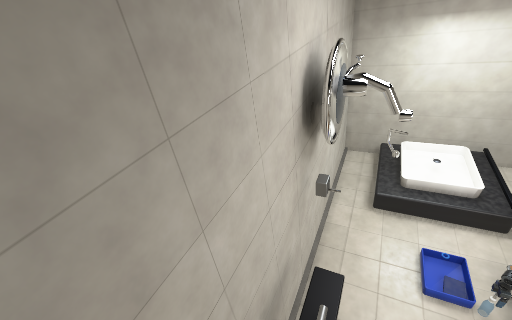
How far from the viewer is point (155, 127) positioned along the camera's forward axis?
19.50 inches

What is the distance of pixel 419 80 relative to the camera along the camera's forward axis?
109.57 inches

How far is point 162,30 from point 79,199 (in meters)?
0.344

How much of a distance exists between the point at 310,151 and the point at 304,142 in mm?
199

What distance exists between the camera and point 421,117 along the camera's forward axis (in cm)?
297.9

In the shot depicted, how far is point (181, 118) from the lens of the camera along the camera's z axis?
1.827ft

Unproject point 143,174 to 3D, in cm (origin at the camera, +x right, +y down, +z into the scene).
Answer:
(-22.3, 2.9, 48.4)

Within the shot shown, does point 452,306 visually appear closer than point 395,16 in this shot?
Yes

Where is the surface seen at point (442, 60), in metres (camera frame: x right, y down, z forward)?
(1.988, -1.061, 2.598)

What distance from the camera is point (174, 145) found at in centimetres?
54.9

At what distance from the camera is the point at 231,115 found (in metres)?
0.743

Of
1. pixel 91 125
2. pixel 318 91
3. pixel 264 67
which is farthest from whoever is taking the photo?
pixel 318 91

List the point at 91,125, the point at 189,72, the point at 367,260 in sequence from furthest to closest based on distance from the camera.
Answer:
the point at 367,260 → the point at 189,72 → the point at 91,125

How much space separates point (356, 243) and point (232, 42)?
2.205 meters

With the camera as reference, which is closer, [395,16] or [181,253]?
[181,253]

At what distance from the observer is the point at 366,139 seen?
3427 millimetres

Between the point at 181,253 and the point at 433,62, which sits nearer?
the point at 181,253

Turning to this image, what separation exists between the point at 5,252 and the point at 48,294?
0.096 m

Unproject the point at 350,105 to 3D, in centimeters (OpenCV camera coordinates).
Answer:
(126.7, -73.1, 326.8)

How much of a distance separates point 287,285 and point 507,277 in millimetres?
1295

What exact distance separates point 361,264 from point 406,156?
1.527 metres

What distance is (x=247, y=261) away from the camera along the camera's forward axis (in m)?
0.993

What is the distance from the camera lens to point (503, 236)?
7.078ft
